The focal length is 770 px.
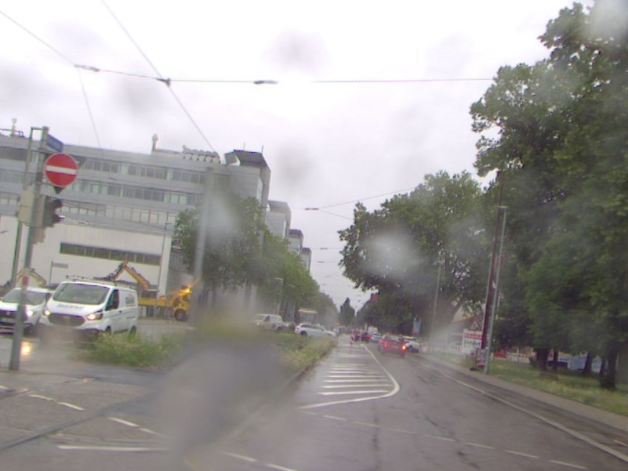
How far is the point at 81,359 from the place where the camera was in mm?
18151

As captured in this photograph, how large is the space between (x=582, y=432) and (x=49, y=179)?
38.0ft

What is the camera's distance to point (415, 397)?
19.5 m

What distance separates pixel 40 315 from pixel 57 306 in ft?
16.0

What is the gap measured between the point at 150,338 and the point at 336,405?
642 cm

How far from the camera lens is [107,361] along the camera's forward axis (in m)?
18.2

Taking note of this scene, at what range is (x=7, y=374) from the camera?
1349 cm

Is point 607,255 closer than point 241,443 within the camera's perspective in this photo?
No

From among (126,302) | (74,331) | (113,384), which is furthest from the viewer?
(126,302)

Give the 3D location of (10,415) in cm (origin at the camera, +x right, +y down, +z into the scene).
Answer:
(-347, 199, 877)

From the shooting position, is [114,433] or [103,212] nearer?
[114,433]

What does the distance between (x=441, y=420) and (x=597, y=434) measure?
359 centimetres

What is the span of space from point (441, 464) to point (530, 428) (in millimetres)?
6572

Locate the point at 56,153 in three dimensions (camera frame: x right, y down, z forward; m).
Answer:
(-4.66, -1.39, 14.41)

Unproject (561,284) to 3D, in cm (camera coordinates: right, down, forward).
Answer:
(1239, 242, 3824)

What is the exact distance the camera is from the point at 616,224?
104 ft

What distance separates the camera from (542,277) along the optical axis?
1540 inches

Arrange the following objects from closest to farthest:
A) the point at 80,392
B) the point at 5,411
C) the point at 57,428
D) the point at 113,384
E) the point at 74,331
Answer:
1. the point at 57,428
2. the point at 5,411
3. the point at 80,392
4. the point at 113,384
5. the point at 74,331

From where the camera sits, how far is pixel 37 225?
563 inches

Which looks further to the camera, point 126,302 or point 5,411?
point 126,302

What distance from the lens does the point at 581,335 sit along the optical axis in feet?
116

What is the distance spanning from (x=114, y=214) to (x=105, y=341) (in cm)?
566

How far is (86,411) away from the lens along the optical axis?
10079 mm
